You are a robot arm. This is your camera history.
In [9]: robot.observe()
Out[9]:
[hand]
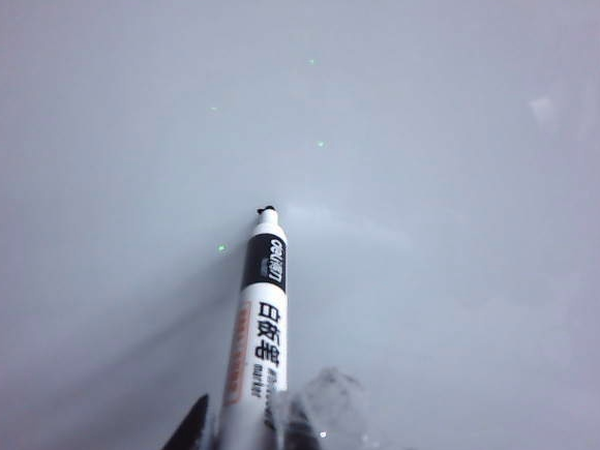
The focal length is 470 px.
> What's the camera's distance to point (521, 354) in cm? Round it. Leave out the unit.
17
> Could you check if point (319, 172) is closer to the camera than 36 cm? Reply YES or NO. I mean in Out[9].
YES
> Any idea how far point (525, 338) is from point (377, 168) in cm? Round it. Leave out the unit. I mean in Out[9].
8
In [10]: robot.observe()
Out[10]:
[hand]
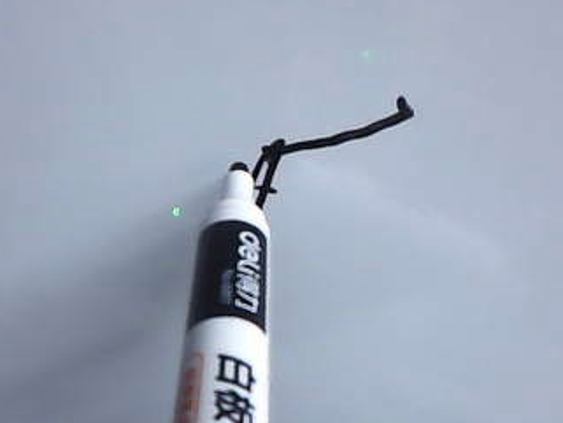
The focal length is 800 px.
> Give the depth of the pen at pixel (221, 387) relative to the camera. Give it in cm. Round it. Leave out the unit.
11
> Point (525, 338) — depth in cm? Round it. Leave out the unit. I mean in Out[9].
17
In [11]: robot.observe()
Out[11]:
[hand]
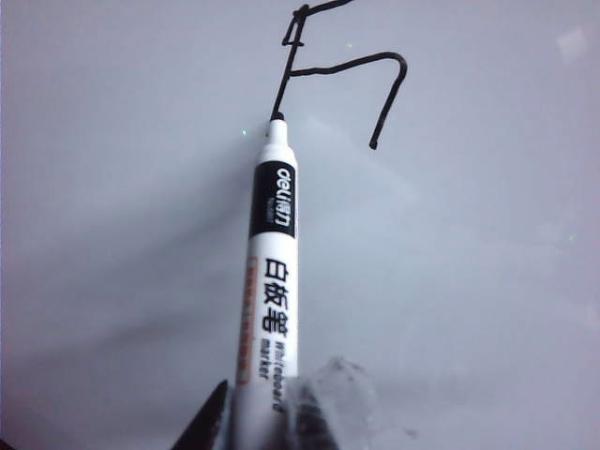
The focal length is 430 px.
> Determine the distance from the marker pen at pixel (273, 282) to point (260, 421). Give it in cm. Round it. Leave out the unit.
4
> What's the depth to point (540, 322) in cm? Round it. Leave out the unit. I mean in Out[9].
17
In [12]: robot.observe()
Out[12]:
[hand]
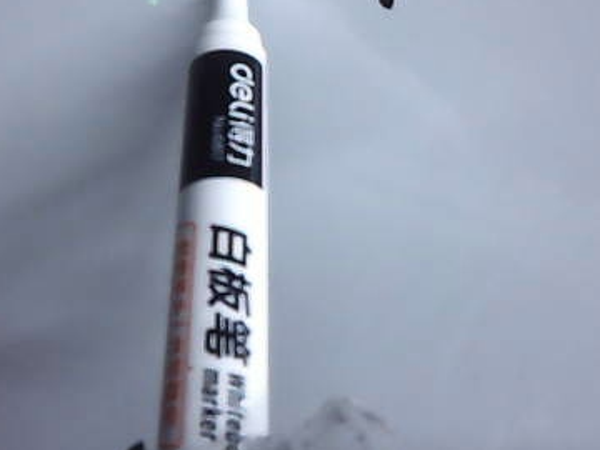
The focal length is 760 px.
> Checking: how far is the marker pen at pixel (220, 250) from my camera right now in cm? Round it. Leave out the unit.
11
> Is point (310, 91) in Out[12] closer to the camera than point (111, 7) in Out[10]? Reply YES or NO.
YES
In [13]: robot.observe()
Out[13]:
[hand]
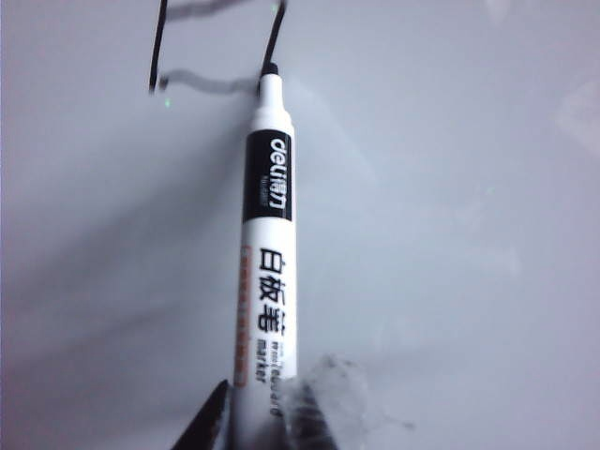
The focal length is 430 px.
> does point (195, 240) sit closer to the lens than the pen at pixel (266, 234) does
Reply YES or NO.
NO
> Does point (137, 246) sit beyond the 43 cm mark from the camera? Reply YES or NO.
NO
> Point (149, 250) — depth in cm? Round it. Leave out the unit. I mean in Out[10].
21
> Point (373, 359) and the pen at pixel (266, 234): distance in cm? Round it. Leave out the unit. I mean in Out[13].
10
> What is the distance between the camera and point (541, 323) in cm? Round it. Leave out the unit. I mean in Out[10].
18
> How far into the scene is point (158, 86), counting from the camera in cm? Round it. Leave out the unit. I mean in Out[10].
20
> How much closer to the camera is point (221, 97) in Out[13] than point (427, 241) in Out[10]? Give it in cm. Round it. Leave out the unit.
3
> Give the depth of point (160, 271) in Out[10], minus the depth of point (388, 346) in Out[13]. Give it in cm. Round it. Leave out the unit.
3
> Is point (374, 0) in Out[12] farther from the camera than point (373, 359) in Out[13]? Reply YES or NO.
NO
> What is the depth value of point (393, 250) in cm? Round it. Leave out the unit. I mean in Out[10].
19
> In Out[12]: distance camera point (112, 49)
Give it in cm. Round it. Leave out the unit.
18
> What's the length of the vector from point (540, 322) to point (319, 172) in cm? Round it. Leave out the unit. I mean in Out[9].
10
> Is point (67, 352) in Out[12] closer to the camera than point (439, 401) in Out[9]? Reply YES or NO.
NO
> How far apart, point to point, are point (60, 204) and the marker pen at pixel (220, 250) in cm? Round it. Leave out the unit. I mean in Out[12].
10
